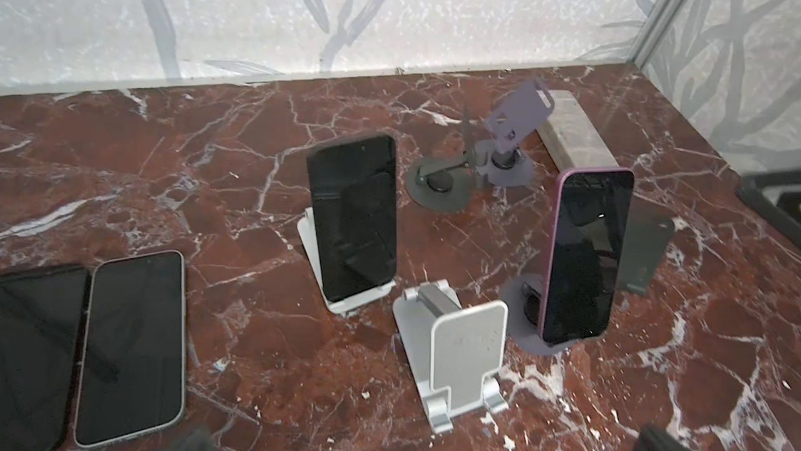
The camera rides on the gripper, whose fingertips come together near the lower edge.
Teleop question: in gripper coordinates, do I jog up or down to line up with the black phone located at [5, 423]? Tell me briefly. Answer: The gripper should go down.
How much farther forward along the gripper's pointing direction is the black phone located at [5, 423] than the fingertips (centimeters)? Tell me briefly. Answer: 14.0 cm more.
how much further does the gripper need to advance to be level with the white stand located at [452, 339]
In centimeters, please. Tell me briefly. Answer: 18.0 cm more.
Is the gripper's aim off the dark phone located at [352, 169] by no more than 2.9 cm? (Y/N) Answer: N
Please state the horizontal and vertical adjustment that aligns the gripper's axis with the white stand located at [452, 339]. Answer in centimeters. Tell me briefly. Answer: Shift 2.3 cm right and 13.7 cm down.
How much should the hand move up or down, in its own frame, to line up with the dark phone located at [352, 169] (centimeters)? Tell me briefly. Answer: Go 3.3 cm down.
